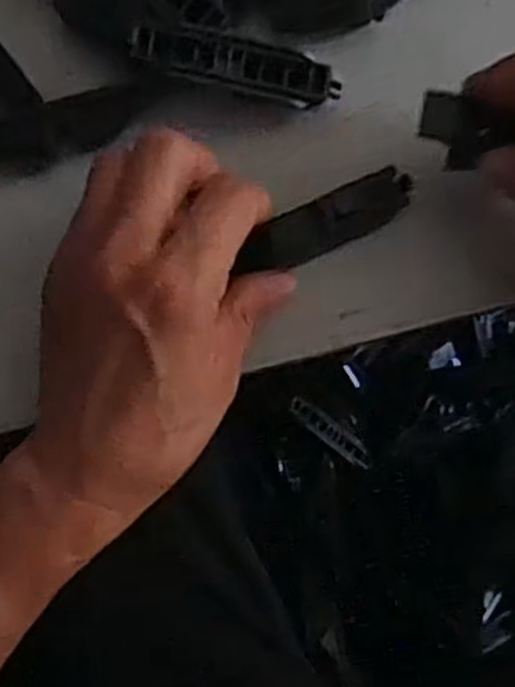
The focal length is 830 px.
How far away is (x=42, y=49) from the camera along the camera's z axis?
13.22 inches

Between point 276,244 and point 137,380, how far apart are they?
0.086 m

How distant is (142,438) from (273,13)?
0.169 m

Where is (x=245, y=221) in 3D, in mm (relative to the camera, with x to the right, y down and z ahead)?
(-5, -39, 285)

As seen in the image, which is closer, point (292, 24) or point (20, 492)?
point (20, 492)

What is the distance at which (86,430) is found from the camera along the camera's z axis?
0.274m

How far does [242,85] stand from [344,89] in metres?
0.038

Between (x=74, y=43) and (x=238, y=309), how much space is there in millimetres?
124

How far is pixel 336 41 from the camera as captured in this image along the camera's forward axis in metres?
0.337

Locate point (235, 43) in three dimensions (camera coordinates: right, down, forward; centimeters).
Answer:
(-1.0, -10.8, 32.8)

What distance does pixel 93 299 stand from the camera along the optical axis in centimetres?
27.2

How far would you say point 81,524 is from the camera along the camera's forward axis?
0.274 m

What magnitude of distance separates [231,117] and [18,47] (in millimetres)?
89

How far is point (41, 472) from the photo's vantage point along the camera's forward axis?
0.280 m

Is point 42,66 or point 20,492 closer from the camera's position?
point 20,492

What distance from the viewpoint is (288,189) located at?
0.326 meters

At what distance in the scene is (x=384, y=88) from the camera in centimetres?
33.8

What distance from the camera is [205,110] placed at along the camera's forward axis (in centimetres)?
32.6

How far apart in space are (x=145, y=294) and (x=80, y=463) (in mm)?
62

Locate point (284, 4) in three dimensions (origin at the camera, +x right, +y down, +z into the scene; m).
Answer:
(0.008, -0.122, 0.335)
